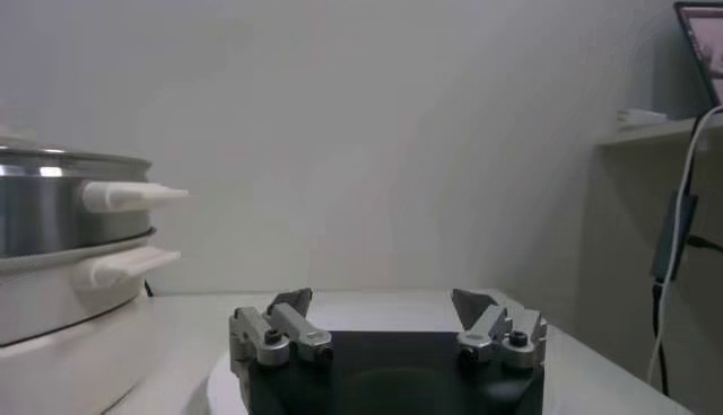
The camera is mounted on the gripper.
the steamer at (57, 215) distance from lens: 263 millimeters
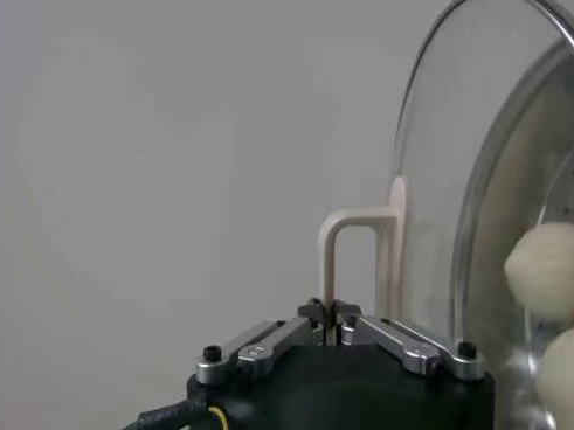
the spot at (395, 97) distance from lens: 553 millimeters
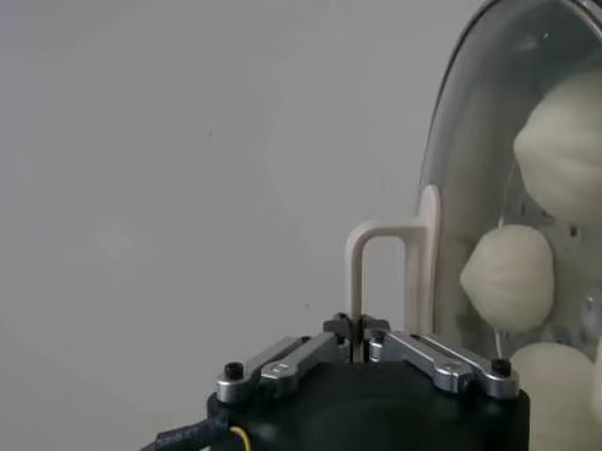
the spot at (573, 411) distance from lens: 190 millimeters
